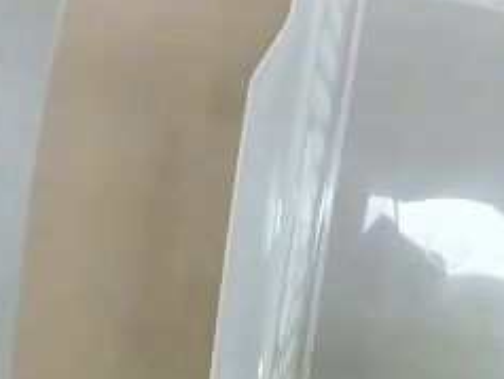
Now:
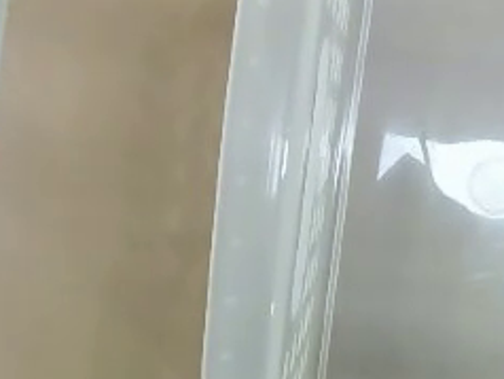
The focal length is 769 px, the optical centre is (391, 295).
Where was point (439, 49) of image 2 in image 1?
[404, 131]
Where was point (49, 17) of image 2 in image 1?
[82, 93]
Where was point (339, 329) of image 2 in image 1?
[317, 361]
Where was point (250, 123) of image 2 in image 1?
[252, 193]
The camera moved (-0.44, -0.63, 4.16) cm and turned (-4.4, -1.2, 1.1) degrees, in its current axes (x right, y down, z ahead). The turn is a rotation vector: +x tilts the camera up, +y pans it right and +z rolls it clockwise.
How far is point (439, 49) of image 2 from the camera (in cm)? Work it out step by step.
In image 1: (404, 131)
Lens distortion: too large to triangulate
Depth ≈ 19.0 cm
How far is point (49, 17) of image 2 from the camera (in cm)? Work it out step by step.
In image 1: (82, 93)
Lens distortion: too large to triangulate
Depth ≈ 18.1 cm
